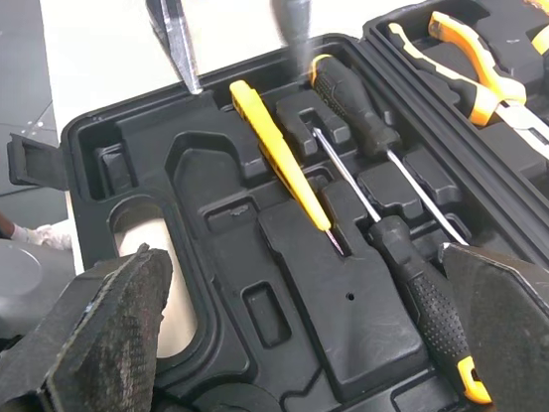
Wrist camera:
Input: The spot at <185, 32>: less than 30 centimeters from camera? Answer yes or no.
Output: yes
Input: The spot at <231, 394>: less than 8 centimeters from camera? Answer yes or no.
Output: no
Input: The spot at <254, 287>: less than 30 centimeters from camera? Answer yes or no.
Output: yes
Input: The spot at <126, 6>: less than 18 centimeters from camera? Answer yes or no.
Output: no
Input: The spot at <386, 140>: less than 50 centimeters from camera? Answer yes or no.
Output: yes
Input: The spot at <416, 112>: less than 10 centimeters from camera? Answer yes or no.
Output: no
